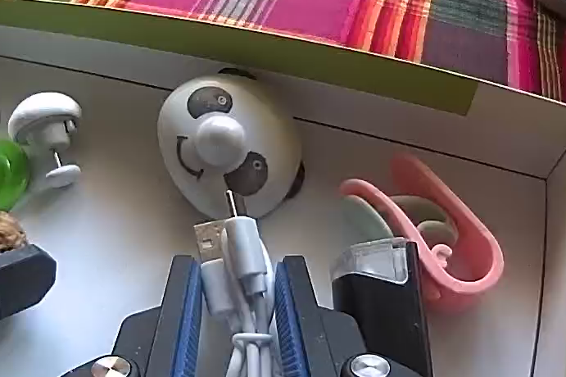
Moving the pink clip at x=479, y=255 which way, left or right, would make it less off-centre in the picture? left
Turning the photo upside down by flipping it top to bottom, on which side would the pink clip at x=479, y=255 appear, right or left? right
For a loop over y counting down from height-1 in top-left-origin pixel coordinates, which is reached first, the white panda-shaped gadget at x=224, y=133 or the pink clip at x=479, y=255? the pink clip
